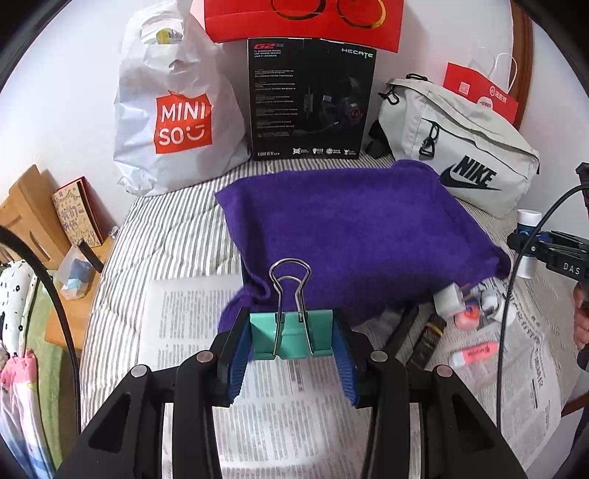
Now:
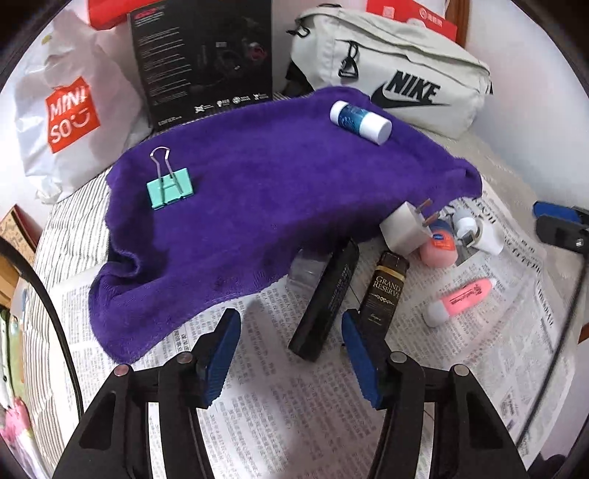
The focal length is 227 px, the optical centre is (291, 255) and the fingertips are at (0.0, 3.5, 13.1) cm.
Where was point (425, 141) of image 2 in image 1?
[475, 226]
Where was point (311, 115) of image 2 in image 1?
[394, 187]
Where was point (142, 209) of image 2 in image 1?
[258, 238]
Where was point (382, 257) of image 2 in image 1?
[431, 317]
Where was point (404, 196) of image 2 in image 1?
[452, 272]
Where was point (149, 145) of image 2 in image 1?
[260, 180]
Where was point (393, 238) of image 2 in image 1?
[440, 307]
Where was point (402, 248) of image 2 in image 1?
[444, 313]
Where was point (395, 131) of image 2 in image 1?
[455, 214]
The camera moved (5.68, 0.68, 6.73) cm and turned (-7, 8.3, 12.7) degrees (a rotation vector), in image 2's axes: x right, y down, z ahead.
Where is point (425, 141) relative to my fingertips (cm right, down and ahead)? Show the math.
Same point in image 1: (475, 226)
Lens distortion: too large to triangulate
Depth ≈ 20.6 cm
Right of the camera ≈ 15.7 cm
Down from the camera ≈ -13.4 cm
Offset = (right, down, depth) − fingertips = (15.7, -13.4, 20.6) − (0.0, 3.5, 13.1) = (15.7, -16.9, 7.5) cm
Between the fingers? no
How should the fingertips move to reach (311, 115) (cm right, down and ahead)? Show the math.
Same point in image 1: (394, 187)
Lens distortion: too large to triangulate
Depth ≈ 26.2 cm
Right of the camera ≈ 2.8 cm
Down from the camera ≈ -18.8 cm
Offset = (right, down, depth) − fingertips = (2.8, -18.8, 26.2) − (0.0, 3.5, 13.1) = (2.8, -22.3, 13.1) cm
Between the fingers? no
